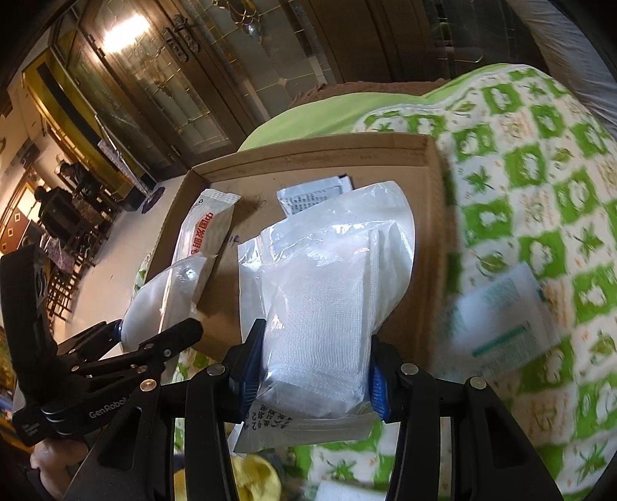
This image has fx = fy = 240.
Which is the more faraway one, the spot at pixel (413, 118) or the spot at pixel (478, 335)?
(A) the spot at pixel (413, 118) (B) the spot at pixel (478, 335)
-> A
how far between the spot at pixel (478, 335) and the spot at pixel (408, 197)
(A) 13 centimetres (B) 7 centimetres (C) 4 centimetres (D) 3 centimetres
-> A
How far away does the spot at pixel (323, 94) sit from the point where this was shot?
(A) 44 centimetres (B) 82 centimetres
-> A
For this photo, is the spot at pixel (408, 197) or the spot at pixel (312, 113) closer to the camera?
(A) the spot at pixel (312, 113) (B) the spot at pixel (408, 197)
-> B
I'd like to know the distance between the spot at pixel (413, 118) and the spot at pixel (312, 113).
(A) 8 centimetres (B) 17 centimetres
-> B
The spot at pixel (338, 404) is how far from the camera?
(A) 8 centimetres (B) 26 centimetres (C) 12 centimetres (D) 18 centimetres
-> A
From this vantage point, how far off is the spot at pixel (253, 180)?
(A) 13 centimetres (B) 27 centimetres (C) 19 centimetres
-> B
